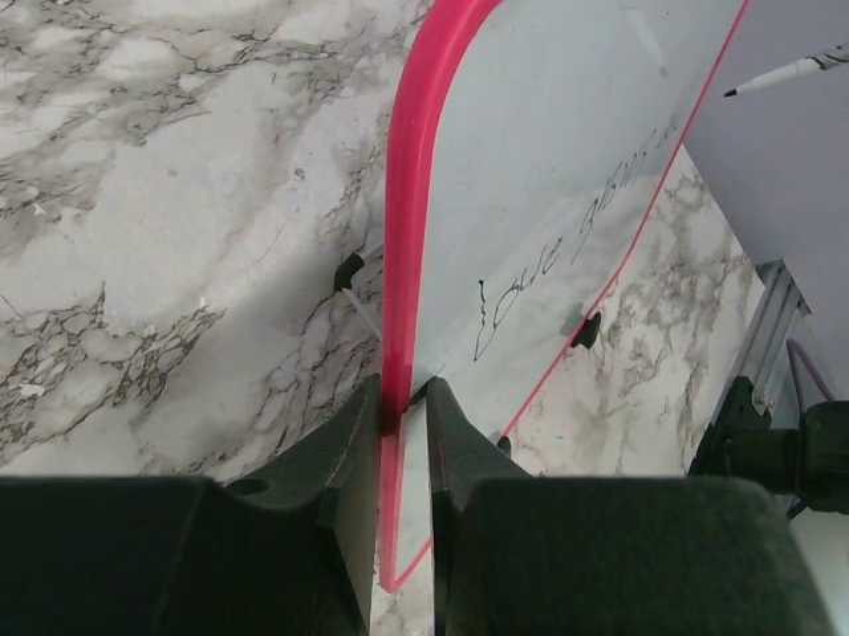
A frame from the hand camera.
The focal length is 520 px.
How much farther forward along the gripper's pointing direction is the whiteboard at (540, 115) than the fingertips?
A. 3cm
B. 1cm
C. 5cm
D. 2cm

A.

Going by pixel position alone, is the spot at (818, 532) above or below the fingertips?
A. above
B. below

B.

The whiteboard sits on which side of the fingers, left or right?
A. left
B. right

B.

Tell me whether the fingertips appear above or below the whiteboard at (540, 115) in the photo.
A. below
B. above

A.

